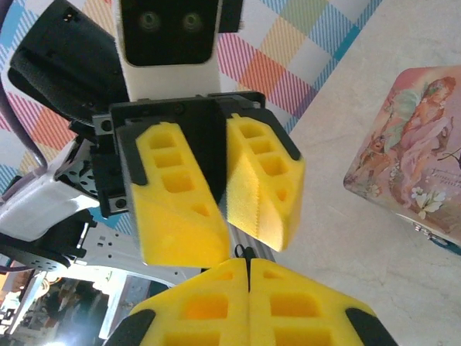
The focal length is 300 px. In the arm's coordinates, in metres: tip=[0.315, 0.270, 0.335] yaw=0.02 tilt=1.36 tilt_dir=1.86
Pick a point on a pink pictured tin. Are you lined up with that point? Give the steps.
Pink pictured tin: pixel (433, 152)
Spot straight below the gripper: right of the picture
Gap right in the picture ≈ 0.017 m (measured in the arm's xy plane; from this camera angle, the point appears left of the landing spot)
Gap up in the picture ≈ 0.191 m
Picture right, in the arm's axes = (cos(yaw), sin(yaw)) = (cos(0.02), sin(0.02)) = (1.000, 0.020)
Picture up, in the arm's axes = (-sin(yaw), cos(yaw)) = (-0.020, 1.000)
Move = gap right × picture right + gap up × picture up = 0.017 × (1.000, 0.020) + 0.191 × (-0.020, 1.000) = (0.013, 0.191) m
Goal = tip + move = (0.315, 0.270) + (0.013, 0.191) = (0.328, 0.461) m
Length of the move = √(0.013² + 0.191²) = 0.191 m
Lined up (within 0.02 m)? 0.191 ≥ 0.02, so no
